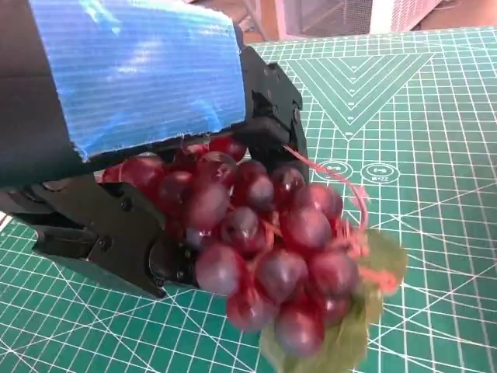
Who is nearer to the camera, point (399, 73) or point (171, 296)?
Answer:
point (171, 296)
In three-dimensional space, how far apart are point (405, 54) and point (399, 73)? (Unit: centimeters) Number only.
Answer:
3.5
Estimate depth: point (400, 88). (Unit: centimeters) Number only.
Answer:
23.2
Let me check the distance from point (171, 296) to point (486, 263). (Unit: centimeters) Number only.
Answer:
14.6
